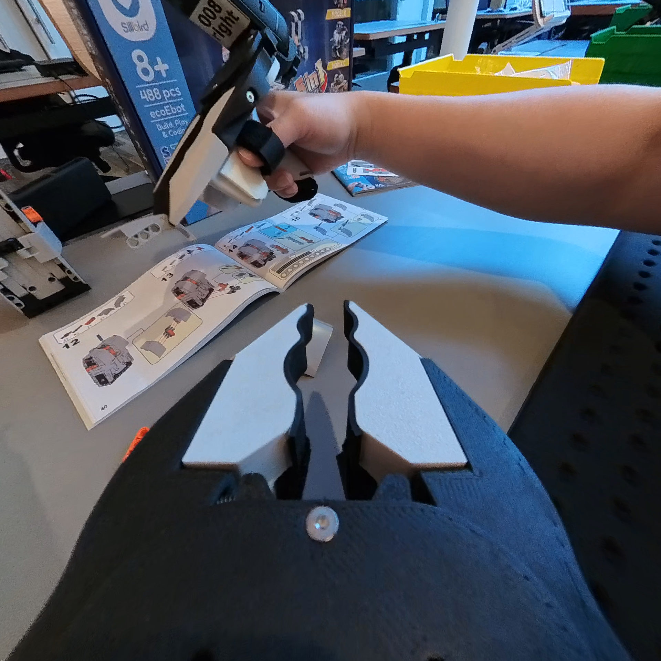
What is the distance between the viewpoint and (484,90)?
0.447 metres

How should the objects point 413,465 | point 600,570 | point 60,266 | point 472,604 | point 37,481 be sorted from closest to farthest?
point 472,604 → point 413,465 → point 600,570 → point 37,481 → point 60,266

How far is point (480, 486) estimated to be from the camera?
2.34 inches

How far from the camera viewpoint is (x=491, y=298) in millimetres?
261

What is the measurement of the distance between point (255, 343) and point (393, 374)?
5.1cm

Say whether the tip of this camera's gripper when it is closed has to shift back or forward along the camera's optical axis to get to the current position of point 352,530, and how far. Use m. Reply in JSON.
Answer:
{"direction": "back", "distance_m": 0.103}

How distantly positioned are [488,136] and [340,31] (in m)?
0.316

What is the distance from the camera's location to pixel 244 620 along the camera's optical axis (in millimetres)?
40

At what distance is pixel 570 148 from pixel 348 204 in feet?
0.804

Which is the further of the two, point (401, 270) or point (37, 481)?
point (401, 270)

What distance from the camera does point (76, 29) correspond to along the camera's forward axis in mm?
256

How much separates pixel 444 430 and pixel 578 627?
0.118 ft

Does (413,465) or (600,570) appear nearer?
(413,465)

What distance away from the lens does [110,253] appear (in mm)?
337

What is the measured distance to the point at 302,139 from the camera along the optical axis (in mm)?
230

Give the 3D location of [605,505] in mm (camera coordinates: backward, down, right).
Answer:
(-135, 85, 134)

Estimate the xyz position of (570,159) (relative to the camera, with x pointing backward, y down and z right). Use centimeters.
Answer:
(-20.0, -12.3, 17.3)

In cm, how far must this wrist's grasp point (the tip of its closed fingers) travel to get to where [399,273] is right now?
16.2

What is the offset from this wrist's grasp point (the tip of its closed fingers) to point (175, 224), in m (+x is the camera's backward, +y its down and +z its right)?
(-0.038, -0.059, -0.106)

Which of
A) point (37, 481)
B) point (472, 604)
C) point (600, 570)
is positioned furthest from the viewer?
point (37, 481)

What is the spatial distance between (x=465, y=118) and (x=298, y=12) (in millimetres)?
274

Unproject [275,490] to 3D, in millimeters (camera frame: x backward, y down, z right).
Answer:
(-164, 95, -33)

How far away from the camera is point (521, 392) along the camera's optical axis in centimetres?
19.8

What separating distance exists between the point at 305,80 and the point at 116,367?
0.419m

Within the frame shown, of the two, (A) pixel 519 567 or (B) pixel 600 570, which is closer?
(A) pixel 519 567

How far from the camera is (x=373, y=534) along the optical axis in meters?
0.049

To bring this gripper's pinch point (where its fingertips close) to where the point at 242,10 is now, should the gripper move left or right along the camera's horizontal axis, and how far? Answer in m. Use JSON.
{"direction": "left", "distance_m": 0.063}
